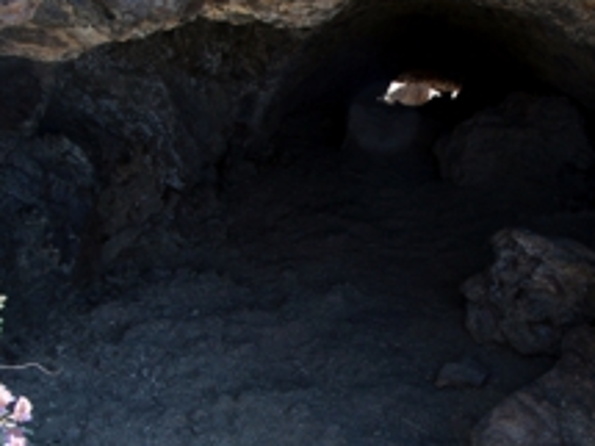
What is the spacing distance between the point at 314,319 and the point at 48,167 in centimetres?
129

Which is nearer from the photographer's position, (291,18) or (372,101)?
(291,18)

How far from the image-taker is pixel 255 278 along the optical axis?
4363mm

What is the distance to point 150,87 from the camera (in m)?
4.47

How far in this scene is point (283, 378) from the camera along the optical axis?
3.75m

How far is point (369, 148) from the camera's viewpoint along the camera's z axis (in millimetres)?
5798

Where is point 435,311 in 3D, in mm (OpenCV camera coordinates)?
(630, 402, 4109)

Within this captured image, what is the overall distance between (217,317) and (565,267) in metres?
1.52

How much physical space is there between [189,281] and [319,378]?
876 mm

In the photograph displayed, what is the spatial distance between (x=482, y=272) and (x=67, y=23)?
6.84 ft

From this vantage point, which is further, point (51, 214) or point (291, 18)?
point (51, 214)

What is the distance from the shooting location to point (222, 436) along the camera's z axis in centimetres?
349

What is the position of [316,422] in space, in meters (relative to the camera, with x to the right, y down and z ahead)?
(0.08, 0.76, 3.51)

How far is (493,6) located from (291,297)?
174 cm

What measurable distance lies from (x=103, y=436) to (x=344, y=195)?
7.00 ft

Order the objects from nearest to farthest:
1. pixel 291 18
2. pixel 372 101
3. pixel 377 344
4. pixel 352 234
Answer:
pixel 291 18
pixel 377 344
pixel 352 234
pixel 372 101

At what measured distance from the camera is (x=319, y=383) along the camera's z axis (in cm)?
371

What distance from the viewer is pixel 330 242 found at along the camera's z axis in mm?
4669

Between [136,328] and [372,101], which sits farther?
[372,101]

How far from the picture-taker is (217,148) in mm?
4931

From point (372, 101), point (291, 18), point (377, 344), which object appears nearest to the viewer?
point (291, 18)

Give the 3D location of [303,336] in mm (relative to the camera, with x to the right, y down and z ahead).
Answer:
(31, 491, 3980)

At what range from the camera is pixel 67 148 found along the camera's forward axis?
13.5 ft
